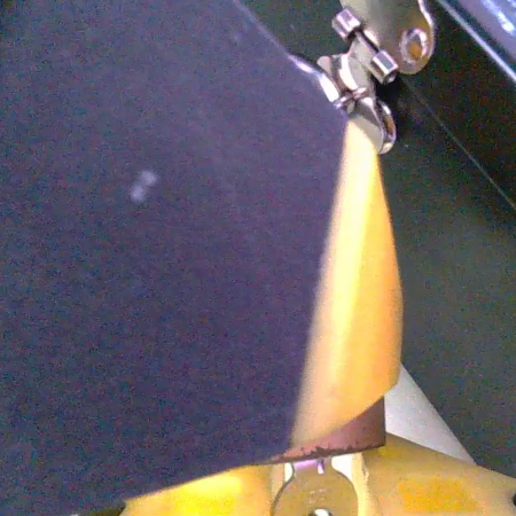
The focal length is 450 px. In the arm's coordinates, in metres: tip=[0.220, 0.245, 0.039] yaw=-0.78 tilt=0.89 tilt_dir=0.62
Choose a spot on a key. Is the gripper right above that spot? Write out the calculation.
Key: pixel (313, 514)
Spot straight below the gripper: (317, 450)
Gap right in the image ≈ -0.006 m
Gap up in the image ≈ -0.011 m
Image right, in the arm's axes = (cos(yaw), sin(yaw)) = (cos(-0.78), sin(-0.78)) = (0.711, -0.703)
Image up, in the arm's axes = (-sin(yaw), cos(yaw)) = (0.703, 0.711)
Move = gap right × image right + gap up × image up = -0.006 × (0.711, -0.703) + (-0.011) × (0.703, 0.711) = (-0.012, -0.004) m
New position = tip + move = (0.220, 0.245) + (-0.012, -0.004) = (0.208, 0.241) m
Distance to move = √((-0.012)² + (-0.004)²) = 0.013 m
Lined up (within 0.02 m)? 0.013 < 0.02, so yes
